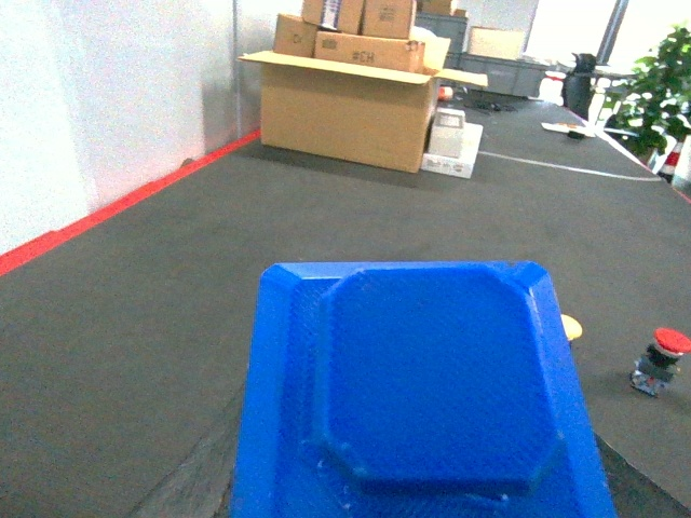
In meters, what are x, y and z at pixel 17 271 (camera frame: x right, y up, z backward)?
(-0.489, -0.003, -0.627)

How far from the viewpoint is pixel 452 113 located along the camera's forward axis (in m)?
1.368

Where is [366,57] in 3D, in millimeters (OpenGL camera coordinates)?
(26, 544, -1116)

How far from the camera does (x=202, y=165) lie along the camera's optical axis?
1.086 meters

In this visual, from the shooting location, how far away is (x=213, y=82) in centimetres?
113.7

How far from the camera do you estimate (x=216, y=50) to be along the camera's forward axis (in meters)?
1.118

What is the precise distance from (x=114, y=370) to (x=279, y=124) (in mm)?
902

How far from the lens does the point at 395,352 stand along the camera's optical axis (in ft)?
0.211

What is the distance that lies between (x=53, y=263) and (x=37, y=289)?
7.2cm

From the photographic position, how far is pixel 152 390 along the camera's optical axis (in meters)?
0.466

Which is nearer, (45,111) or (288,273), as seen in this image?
(288,273)

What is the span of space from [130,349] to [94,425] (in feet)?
0.361

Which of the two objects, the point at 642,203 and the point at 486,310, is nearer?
the point at 486,310

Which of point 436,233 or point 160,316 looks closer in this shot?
point 160,316

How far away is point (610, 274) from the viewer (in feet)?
2.664

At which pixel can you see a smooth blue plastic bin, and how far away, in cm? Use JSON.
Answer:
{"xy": [421, 390], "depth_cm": 6.3}

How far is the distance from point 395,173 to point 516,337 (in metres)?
1.161

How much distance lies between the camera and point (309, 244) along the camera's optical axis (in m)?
0.790
